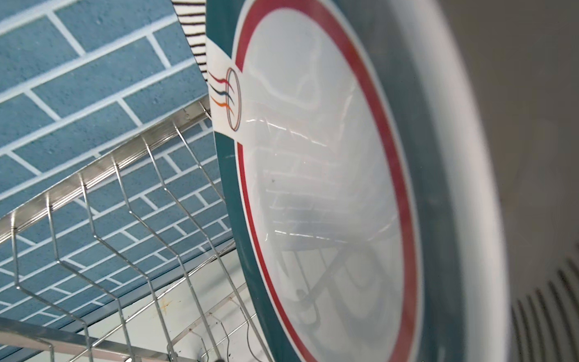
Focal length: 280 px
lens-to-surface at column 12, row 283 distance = 17.3 inches
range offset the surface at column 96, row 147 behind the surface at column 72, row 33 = 2.7 inches
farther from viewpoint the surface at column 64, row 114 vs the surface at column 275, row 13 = The surface at column 64, row 114
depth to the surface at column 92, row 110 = 12.4 inches
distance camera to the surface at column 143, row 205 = 16.4 inches
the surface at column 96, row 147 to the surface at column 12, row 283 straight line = 11.7 inches
